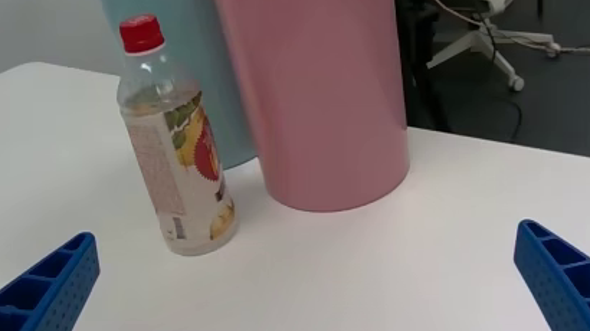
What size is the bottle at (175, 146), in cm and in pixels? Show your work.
Real span ≈ 21.1 cm
Edge pixels: (131, 18), (212, 251)
Apparent span = sqrt((212 - 131)^2 + (251 - 18)^2) = 247 px
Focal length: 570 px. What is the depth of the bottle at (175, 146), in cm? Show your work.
Distance from the camera = focal length * real span / apparent span = 570 * 21.1 / 247 = 48.7 cm
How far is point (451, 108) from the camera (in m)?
2.33
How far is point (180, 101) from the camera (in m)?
0.45
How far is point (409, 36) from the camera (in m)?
1.10
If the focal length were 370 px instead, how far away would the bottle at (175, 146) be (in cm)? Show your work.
Distance from the camera = focal length * real span / apparent span = 370 * 21.1 / 247 = 31.6 cm
